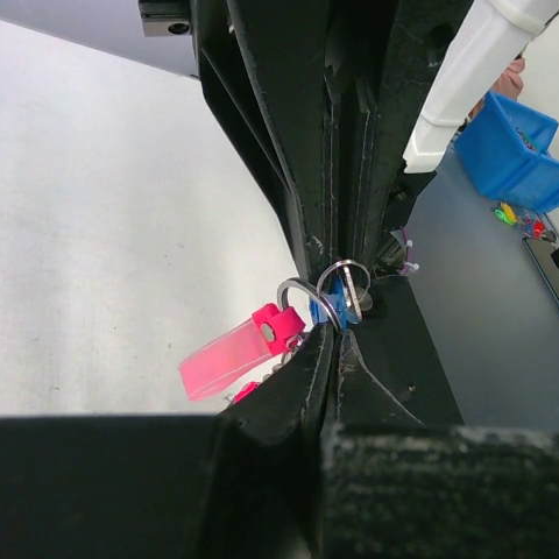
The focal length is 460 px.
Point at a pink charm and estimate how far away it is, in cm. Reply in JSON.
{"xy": [267, 334], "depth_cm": 19.3}
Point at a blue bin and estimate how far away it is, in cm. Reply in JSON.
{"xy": [508, 171], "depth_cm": 73.9}
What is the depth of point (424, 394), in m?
0.460
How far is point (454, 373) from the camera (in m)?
0.500
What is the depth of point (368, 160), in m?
0.116
